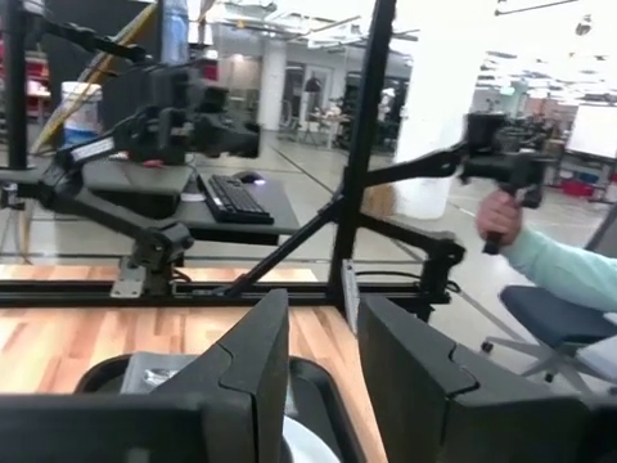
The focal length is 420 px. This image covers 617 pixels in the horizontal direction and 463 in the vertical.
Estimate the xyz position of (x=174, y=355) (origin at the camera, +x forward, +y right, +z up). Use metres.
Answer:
(0.620, -0.205, -0.189)

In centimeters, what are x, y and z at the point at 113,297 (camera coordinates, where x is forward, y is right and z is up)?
(77.8, -37.5, -12.7)

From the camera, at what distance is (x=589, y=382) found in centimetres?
212.2

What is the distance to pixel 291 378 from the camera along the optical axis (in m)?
0.648

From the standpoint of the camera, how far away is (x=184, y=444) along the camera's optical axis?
0.035 meters

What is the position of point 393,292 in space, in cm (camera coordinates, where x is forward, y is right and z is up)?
(96.1, 19.3, -14.0)

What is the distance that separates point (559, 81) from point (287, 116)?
3404mm

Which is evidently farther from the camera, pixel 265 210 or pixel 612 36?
pixel 612 36

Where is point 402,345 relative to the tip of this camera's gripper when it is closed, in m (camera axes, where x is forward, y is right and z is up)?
(-0.034, 0.013, 0.000)

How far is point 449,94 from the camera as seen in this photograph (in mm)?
4145

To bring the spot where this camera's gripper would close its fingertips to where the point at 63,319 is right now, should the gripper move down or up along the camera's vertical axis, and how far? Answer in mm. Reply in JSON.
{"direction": "down", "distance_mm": 137}

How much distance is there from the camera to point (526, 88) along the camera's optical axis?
212.11 inches

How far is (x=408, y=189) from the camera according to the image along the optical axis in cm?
464.6

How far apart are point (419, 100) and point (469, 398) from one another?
4515 mm

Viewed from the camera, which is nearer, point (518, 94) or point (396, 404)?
point (396, 404)

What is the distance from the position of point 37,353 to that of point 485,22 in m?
4.436

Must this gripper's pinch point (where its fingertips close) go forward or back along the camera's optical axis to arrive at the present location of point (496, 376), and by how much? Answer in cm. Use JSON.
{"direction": "back", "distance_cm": 4.5}

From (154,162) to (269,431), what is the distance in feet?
4.220

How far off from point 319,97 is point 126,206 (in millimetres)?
4732

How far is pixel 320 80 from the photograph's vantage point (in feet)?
17.658

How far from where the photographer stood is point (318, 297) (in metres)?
0.894

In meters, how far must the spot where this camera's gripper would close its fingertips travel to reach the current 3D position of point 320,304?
0.794

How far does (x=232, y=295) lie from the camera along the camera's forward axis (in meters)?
0.851

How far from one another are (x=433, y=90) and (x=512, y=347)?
2.746 metres

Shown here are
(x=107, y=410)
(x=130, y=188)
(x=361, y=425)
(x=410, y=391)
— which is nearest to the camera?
(x=107, y=410)

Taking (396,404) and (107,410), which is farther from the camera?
(396,404)

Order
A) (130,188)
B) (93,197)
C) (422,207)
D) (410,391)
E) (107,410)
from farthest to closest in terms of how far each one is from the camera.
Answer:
(422,207), (130,188), (93,197), (410,391), (107,410)
